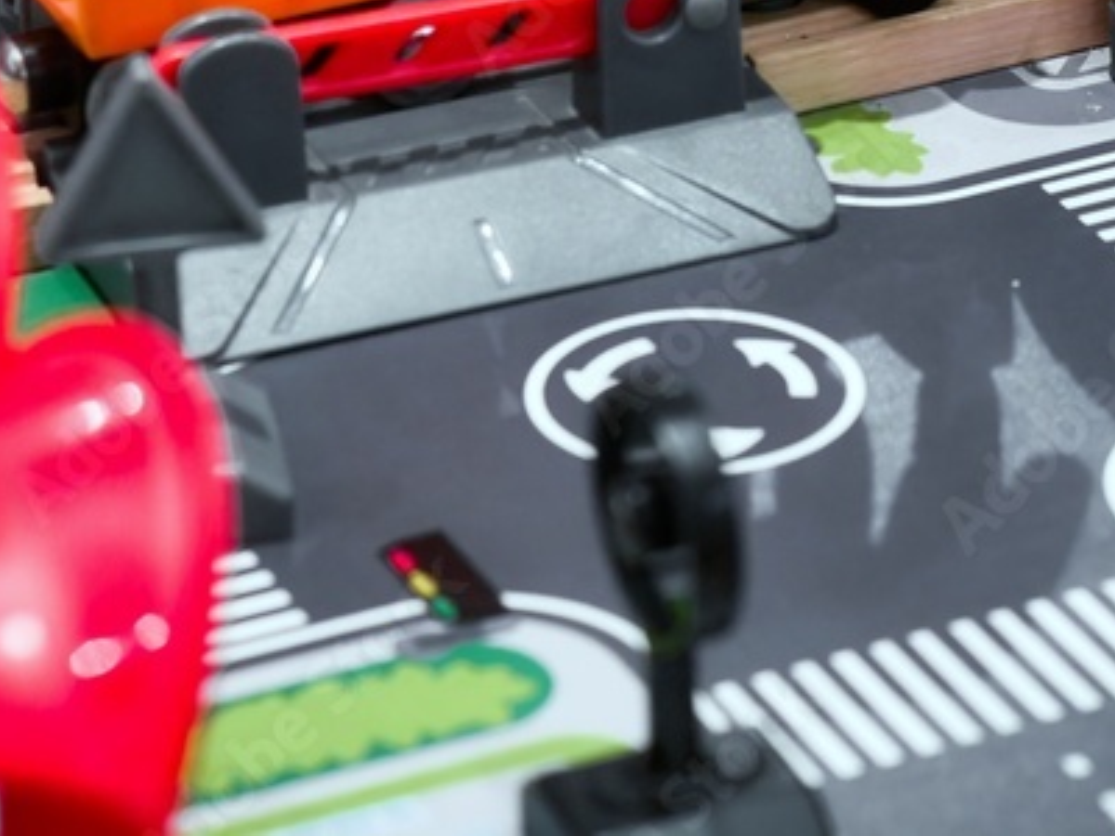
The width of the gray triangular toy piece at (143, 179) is 3cm.
